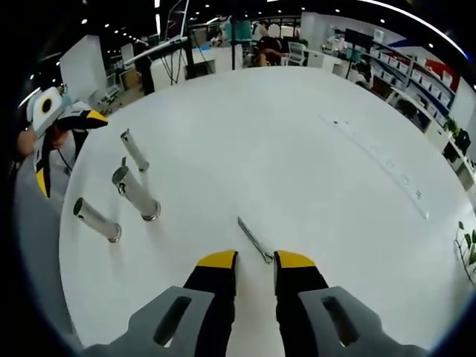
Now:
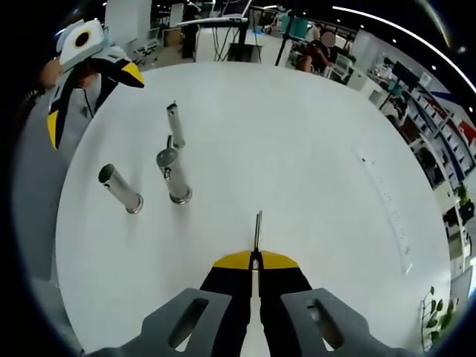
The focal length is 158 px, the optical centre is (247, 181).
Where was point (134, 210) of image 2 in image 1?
[115, 239]
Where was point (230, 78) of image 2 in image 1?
[184, 96]
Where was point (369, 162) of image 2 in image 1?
[342, 123]
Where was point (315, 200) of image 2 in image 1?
[292, 176]
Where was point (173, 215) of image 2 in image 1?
[148, 233]
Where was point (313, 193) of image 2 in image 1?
[288, 171]
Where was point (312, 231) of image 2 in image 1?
[298, 209]
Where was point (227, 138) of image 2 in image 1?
[187, 148]
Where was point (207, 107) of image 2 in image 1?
[166, 127]
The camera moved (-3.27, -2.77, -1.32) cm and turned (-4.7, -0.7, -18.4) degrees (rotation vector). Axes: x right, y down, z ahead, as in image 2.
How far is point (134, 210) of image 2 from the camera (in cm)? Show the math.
Match in image 1: (115, 239)
Lens distortion: too large to triangulate
Estimated depth ≈ 14.3 cm
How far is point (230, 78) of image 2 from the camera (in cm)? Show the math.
Match in image 1: (184, 96)
Lens distortion: too large to triangulate
Estimated depth ≈ 34.5 cm
